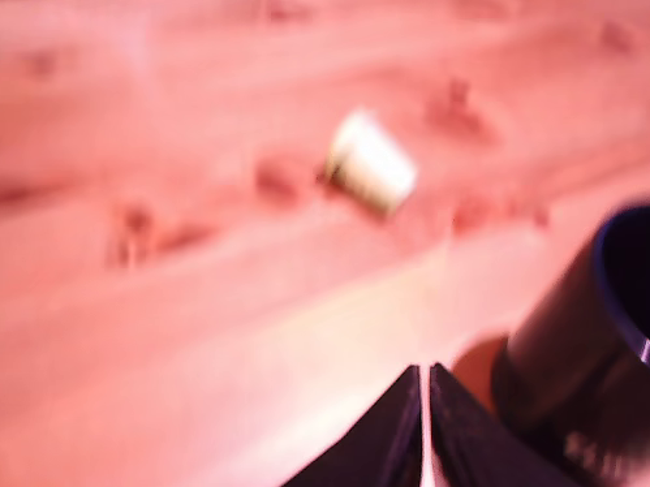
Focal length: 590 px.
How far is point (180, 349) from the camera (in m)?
0.238
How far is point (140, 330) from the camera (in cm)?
23.8
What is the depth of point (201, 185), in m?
0.288
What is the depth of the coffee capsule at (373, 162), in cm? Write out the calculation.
True span ≈ 5.4 cm
Edges: (333, 135), (413, 189)
Span in the image = sqrt((413 - 333)^2 + (189 - 135)^2) = 97 px
Depth = focal length * true span / span in the image = 590 * 5.4 / 97 = 32.8 cm
